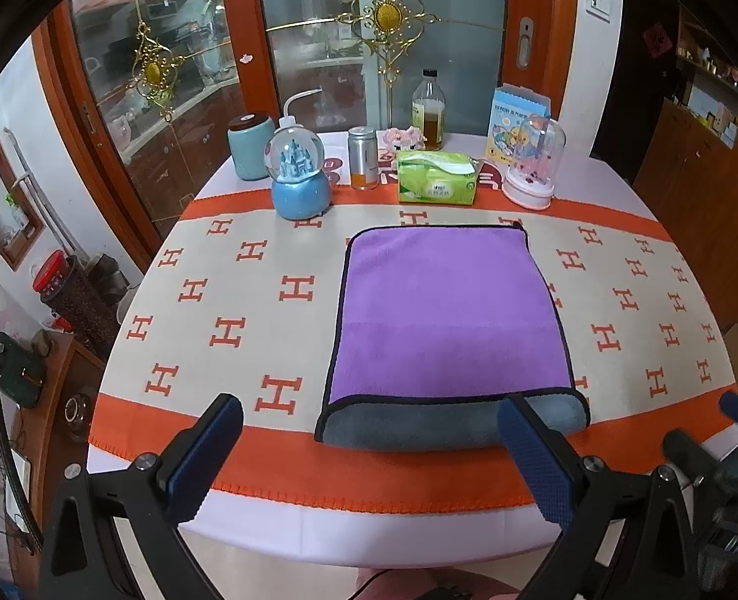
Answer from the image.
The bottle at (x=427, y=111) from the snow globe at (x=300, y=178), distance in meters? Leave out the unit.
0.346
depth from camera for the teal jar at (x=250, y=146)
(Unit: meters) Leave out the unit.
0.538
0.4 m: is the bottle at (x=427, y=111) farther than that from the camera? True or false?
True
From the camera's point of view, is the towel at (x=448, y=317) more than 0.2 m away? True or false?
True
Range to the green tissue pack at (x=438, y=178) in meters? Leave out the unit.
0.470
